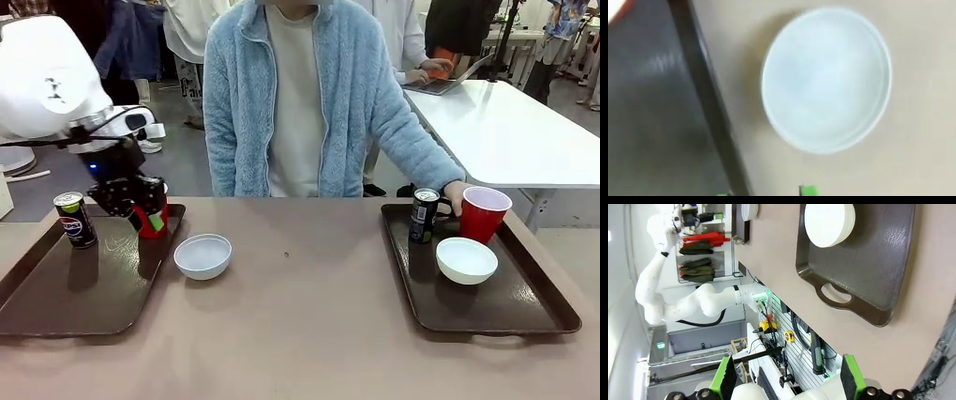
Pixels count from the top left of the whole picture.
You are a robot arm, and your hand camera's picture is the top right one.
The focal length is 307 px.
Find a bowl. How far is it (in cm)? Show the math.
Location: (825, 80)
Edges: (826, 7), (826, 153)
Span in the image = 153 − 7 = 146 px
Physical span ≈ 13.2 cm
Distance from the camera = focal length × physical span / span in the image = 307 × 13.2 / 146 = 27.8 cm
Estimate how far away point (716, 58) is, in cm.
25.8
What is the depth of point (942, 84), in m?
0.317
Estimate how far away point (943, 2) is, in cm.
29.8
